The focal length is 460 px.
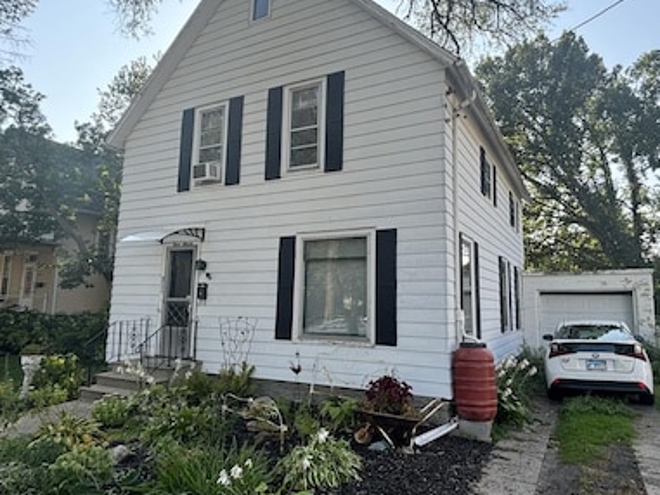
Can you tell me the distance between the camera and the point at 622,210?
22.2 meters

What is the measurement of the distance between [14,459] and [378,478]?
330cm

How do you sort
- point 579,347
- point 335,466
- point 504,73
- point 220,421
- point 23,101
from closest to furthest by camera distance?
point 335,466, point 220,421, point 579,347, point 23,101, point 504,73

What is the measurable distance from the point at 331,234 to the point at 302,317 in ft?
4.47

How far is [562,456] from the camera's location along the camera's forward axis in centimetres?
507

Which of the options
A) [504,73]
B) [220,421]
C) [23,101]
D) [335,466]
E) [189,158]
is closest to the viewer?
[335,466]

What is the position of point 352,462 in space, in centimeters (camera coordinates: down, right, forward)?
(208, 23, 445)

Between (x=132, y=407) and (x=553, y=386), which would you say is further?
(x=553, y=386)

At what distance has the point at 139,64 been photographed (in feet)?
64.0

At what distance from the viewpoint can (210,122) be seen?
886cm

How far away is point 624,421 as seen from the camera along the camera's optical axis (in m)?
6.38

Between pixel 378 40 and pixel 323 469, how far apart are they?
232 inches

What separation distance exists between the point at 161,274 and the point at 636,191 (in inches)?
895

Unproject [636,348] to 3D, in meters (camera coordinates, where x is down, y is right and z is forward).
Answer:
(1.66, 5.03, 7.21)

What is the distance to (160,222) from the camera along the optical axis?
9.02 m

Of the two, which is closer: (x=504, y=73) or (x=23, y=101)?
(x=23, y=101)

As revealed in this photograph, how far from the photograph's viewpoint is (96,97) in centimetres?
1971

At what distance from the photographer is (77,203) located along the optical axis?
721 inches

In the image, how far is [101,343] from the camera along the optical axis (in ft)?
42.6

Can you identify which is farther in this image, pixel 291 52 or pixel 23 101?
pixel 23 101

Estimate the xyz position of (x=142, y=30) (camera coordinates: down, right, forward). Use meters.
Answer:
(-4.74, -4.03, 10.26)

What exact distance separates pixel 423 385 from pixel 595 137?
21.0m

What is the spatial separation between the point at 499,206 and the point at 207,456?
29.6 feet
